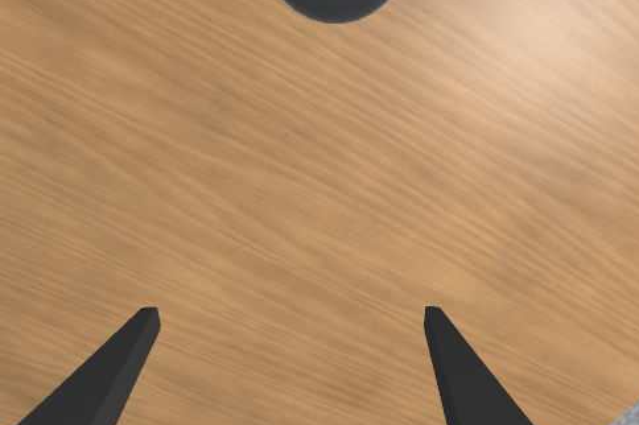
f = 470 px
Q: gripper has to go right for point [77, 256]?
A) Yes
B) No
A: B
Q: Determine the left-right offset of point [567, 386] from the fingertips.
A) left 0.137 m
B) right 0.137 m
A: B
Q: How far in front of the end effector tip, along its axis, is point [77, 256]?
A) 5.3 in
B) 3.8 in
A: B
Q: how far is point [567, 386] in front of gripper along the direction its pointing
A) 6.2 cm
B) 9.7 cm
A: B
